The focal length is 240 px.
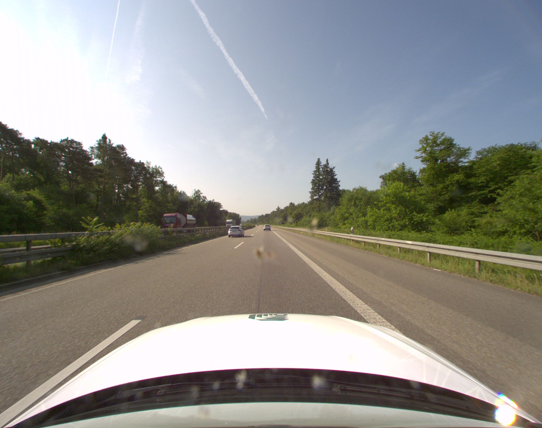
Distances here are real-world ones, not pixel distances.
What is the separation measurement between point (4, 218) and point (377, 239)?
1580 inches

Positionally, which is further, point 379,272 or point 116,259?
point 116,259

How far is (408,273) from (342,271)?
6.26ft

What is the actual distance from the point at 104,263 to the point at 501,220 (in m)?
23.4

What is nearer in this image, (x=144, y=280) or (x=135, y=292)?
(x=135, y=292)

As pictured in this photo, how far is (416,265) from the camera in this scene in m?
8.80

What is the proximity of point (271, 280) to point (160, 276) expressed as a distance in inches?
141

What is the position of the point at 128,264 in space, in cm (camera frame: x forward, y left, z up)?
(999, 611, -213)

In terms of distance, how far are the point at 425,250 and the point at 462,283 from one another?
3.12 m

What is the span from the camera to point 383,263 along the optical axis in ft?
30.0

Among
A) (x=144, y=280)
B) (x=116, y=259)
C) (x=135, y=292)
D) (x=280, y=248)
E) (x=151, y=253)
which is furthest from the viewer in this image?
(x=280, y=248)

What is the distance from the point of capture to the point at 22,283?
20.4 feet

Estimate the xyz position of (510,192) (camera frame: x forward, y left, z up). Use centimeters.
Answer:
(1598, -1551, 135)

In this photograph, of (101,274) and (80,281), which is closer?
(80,281)

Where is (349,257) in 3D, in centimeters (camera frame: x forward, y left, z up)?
(1078, -350, -197)

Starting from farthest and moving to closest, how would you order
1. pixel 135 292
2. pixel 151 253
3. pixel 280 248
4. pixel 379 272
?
1. pixel 280 248
2. pixel 151 253
3. pixel 379 272
4. pixel 135 292

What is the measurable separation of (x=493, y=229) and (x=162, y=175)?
239 feet

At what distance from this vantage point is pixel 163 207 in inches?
2974

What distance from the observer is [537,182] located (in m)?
14.9

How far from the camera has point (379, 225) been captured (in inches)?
764

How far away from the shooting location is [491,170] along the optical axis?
30.8m

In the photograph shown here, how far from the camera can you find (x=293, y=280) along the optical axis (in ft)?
21.3

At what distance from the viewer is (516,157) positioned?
3123cm
